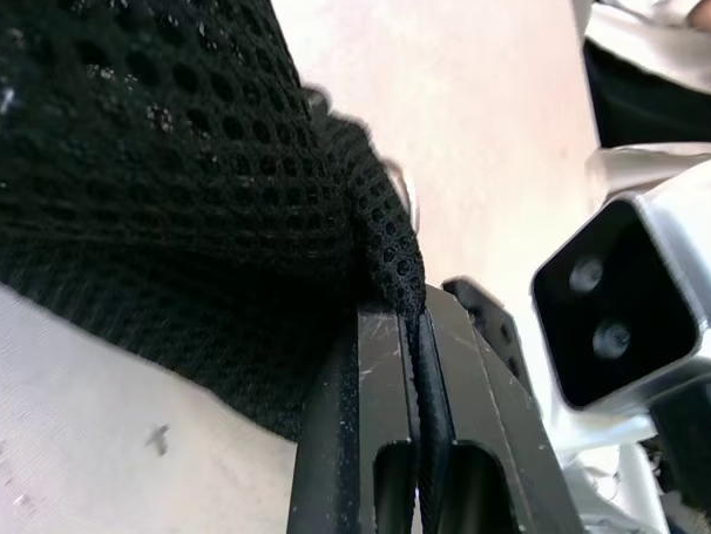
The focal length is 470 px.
**The spot at pixel (430, 120): less than 50 centimetres from camera?**
yes

**What's the camera depth reading for the spot at pixel (428, 58) in cm? No need to be exact.**
26 centimetres

**Estimate how far from the lens the spot at pixel (217, 330) is. I need it in cm. No need to be exact.**
9 centimetres

**Is the spot at pixel (246, 296) in excess of 10 centimetres from the lens?**
no

**Estimate depth: the spot at pixel (466, 411). I need it in cm. No need to be exact.**
6 centimetres

**Camera distance of the spot at pixel (471, 475) in cm? No need to be exact.**
6 centimetres

